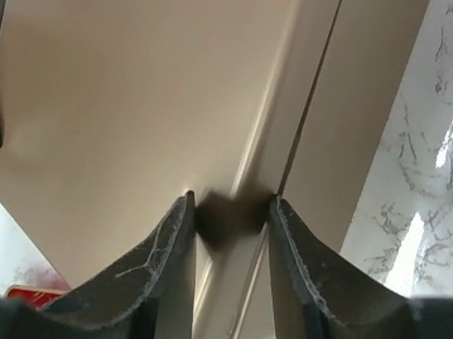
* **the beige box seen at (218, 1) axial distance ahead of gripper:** 4 centimeters
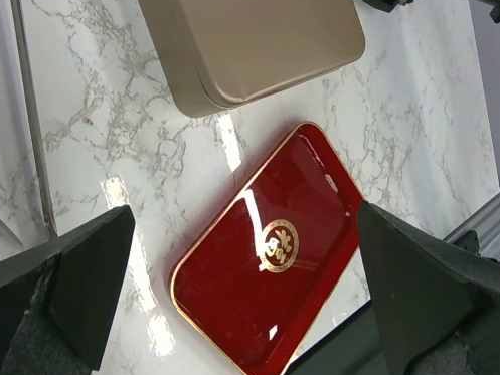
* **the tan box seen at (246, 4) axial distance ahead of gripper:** 22 centimeters
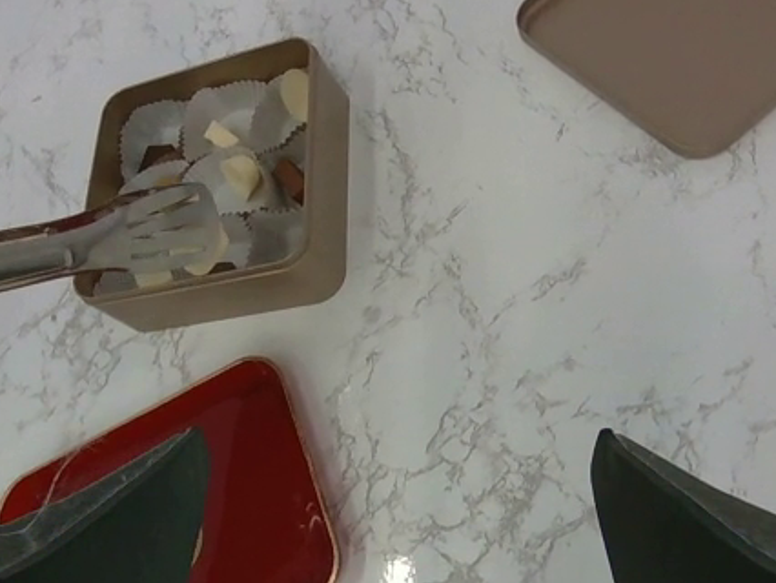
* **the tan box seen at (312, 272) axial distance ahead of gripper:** 26 centimeters
